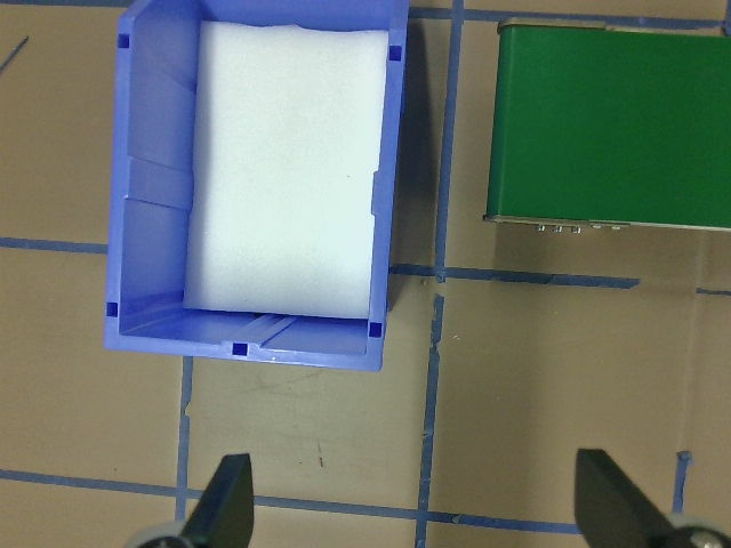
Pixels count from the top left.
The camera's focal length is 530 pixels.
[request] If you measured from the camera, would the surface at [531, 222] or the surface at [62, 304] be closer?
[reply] When the surface at [531, 222] and the surface at [62, 304] are compared by distance to the camera, the closer is the surface at [531, 222].
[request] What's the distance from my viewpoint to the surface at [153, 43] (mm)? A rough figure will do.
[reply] The surface at [153, 43] appears at a camera distance of 398mm.
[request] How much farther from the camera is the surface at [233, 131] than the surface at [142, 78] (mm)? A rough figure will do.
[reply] The camera's distance to the surface at [233, 131] is greater than its distance to the surface at [142, 78] by 86mm.
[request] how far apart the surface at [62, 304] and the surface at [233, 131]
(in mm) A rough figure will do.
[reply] The surface at [62, 304] and the surface at [233, 131] sit about 250mm from each other.
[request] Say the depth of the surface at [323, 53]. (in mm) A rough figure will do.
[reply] In this image, the depth of the surface at [323, 53] is roughly 466mm.
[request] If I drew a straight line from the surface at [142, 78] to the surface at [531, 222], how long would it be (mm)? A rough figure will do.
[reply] A straight line from the surface at [142, 78] to the surface at [531, 222] would be 314mm long.
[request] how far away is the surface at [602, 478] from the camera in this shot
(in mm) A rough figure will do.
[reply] The camera sees the surface at [602, 478] at a depth of 124mm.
